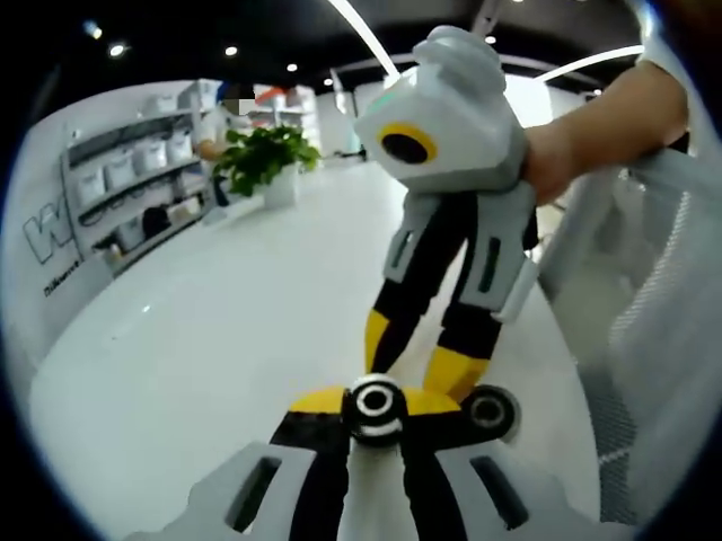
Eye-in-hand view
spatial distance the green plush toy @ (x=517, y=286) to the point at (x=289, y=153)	not in the image
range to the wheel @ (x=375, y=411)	11.2 cm
